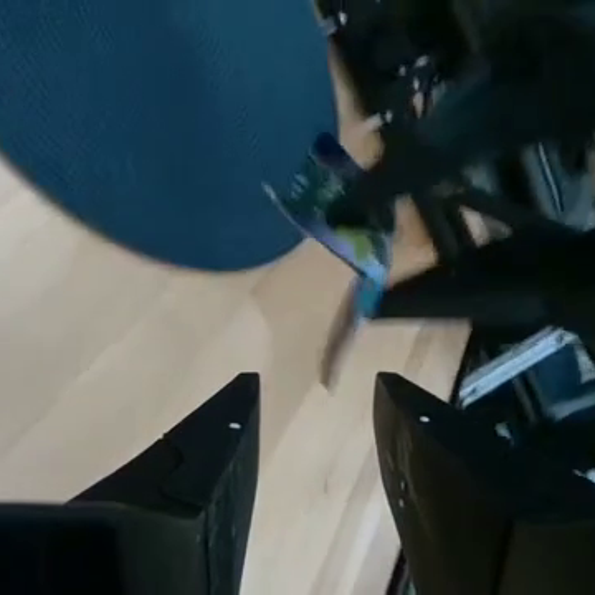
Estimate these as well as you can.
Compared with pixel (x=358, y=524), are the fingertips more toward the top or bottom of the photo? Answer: The fingertips are closer to the top edge than pixel (x=358, y=524).
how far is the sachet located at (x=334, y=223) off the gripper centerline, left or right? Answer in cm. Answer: The off-center distance of the sachet located at (x=334, y=223) from the gripper centerline is 1.6 centimeters right.
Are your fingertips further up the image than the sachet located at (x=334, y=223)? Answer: No.
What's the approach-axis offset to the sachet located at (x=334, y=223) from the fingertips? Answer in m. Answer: Moving straight along its axis, the tool tip reaches the level of the sachet located at (x=334, y=223) after 0.075 meters.
